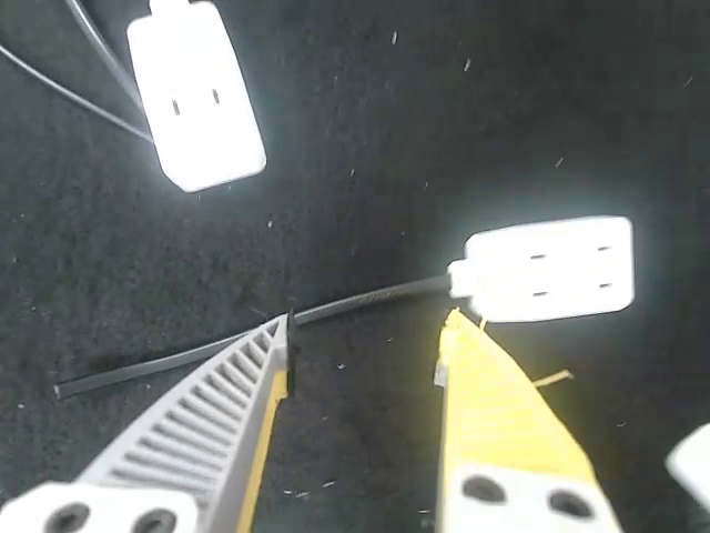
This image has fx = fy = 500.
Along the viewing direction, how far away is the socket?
16.2cm
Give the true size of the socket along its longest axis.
5.9cm
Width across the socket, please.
3.2cm
